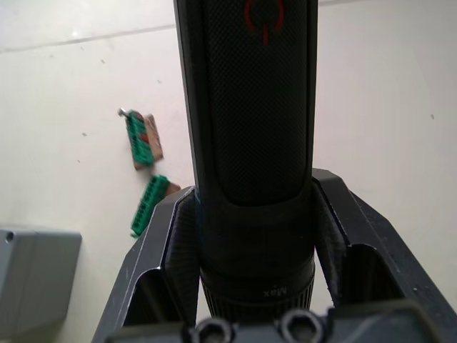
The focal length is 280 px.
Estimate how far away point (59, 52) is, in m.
0.28
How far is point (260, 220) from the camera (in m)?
0.07
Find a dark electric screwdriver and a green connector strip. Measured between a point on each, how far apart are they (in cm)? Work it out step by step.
Dark electric screwdriver: at (248, 50), depth ≈ 5.8 cm
Green connector strip: at (154, 193), depth ≈ 19.7 cm
Gap across the image ≈ 7.0 cm
Depth gap = 19.7 - 5.8 = 13.9 cm
Distance = √(gap across the image² + depth gap²) = √(7.0² + 13.9²) = 15.6 cm
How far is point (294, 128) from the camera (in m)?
0.07
